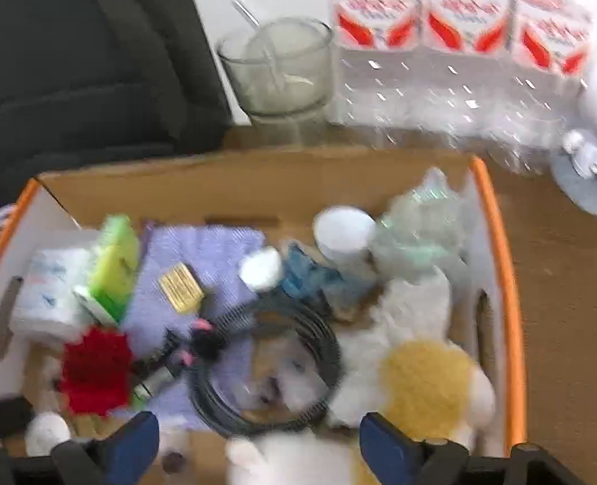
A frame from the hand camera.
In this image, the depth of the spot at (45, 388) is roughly 24.7 cm.
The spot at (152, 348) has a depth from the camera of 25.3 cm.
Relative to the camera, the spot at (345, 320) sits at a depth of 25.0 cm.
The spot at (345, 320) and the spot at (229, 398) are 8.4 cm apart.
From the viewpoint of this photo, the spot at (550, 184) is 31.3 cm away.
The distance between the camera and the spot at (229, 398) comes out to 22.7 cm.
